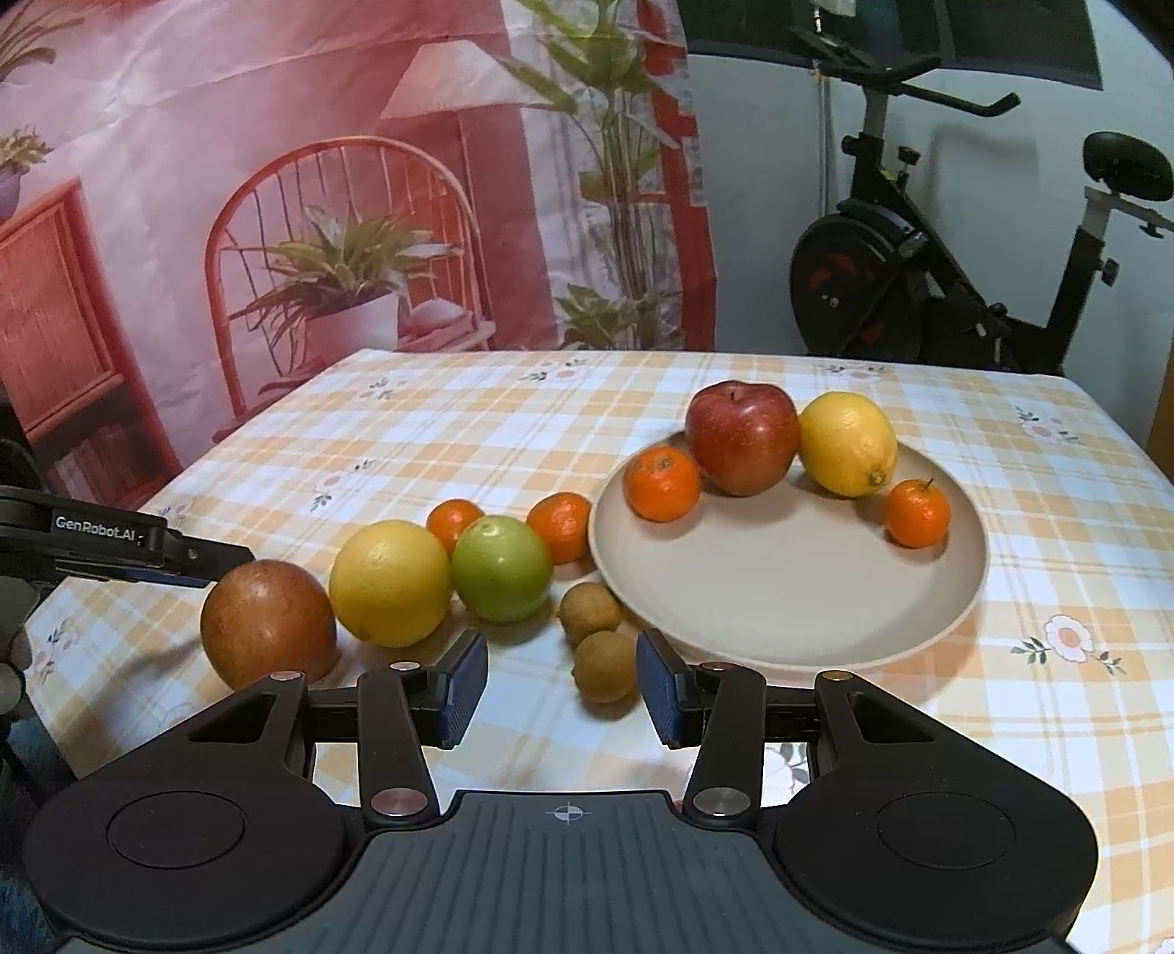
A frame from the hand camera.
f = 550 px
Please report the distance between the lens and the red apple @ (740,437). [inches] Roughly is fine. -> ~10 inches.
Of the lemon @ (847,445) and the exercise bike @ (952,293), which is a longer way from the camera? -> The exercise bike.
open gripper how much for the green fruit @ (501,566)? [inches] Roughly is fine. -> ~2 inches.
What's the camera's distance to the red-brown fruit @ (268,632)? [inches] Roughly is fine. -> ~8 inches.
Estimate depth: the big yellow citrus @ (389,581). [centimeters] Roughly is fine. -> ~22 centimeters.
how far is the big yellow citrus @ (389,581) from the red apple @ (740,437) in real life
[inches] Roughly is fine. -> ~7 inches.
